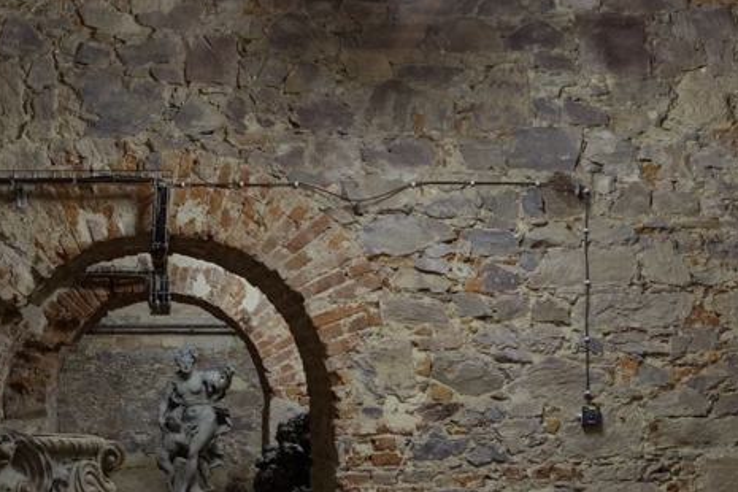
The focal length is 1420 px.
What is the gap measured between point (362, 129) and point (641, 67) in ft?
4.49

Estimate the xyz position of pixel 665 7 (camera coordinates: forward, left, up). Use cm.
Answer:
(682, -142, 114)

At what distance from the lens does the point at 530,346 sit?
6.52 meters

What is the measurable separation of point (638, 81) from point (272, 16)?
174 cm

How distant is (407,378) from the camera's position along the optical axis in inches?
254

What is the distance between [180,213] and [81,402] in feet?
36.5

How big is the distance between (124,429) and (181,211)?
433 inches

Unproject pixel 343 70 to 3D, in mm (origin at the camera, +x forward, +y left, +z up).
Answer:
(6664, 112, 801)

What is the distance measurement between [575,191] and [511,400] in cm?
103

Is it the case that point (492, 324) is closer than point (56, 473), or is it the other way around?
point (56, 473)

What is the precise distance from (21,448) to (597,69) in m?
3.33

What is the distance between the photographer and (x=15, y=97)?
6541 mm

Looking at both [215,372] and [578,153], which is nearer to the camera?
[578,153]

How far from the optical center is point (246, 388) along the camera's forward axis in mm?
17154

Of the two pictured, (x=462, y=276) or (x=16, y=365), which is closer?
(x=462, y=276)

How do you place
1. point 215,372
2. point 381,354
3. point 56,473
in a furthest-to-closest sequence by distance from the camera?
point 215,372 > point 381,354 > point 56,473

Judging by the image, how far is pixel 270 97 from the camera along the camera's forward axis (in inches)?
260

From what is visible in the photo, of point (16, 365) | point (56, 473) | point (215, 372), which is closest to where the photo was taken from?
point (56, 473)

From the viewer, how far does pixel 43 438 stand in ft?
16.0

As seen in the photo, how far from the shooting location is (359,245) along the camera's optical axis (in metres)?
6.52

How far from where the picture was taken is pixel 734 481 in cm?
652

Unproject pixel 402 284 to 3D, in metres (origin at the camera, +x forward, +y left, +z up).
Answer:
(6.52, -0.15, -0.18)

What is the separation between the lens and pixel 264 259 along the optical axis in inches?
255
